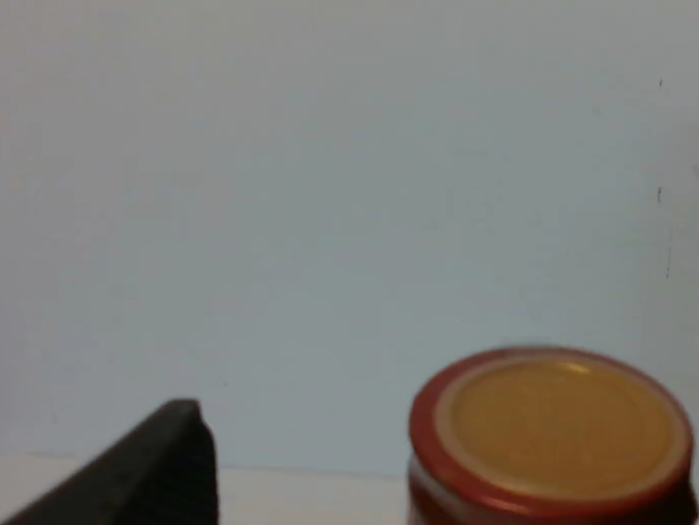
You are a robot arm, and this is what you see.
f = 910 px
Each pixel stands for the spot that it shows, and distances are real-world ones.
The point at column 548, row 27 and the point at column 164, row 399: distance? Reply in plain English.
262 mm or so.
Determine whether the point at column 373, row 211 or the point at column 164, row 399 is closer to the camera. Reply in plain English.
The point at column 373, row 211.
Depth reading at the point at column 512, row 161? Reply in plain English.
372 mm from the camera.
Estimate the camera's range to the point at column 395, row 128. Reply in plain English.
Close to 376 mm.
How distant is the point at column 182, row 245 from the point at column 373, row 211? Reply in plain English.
It comes to 90 mm.
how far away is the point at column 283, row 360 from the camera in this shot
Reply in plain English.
443 mm or so.
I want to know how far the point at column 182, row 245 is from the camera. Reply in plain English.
It's 423 mm away.
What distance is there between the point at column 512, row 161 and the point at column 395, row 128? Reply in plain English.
Just about 50 mm.
